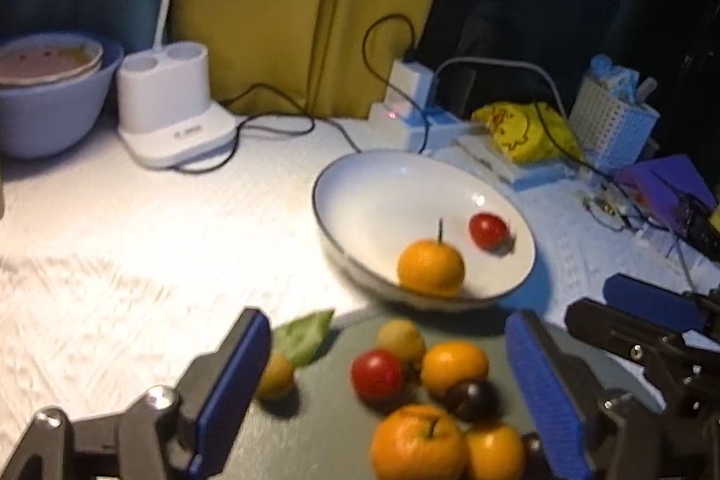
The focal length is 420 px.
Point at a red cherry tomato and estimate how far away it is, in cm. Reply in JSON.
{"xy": [379, 378], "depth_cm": 19.4}
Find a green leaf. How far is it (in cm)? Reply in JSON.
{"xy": [299, 338], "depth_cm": 21.9}
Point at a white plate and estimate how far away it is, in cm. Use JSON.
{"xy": [374, 203], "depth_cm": 34.3}
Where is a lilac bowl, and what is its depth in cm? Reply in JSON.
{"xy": [42, 120], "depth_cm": 23.3}
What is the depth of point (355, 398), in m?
0.204
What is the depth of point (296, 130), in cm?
42.8
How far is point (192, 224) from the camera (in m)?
0.275
